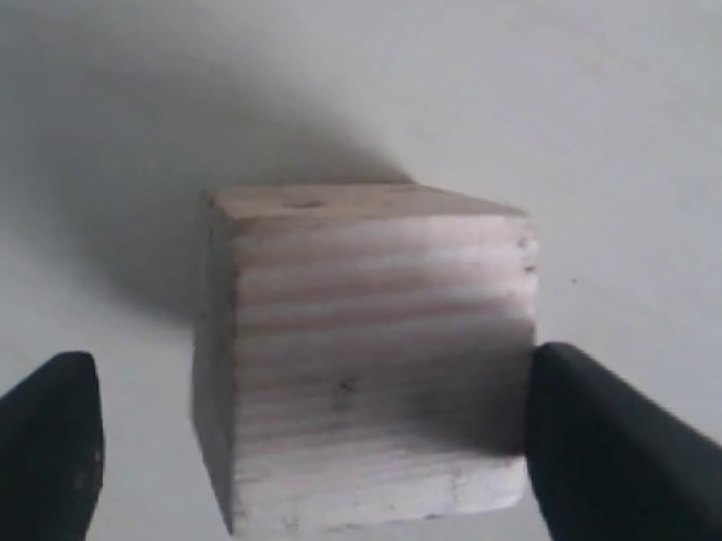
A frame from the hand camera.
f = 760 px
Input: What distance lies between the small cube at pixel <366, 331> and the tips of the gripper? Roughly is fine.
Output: 2 cm
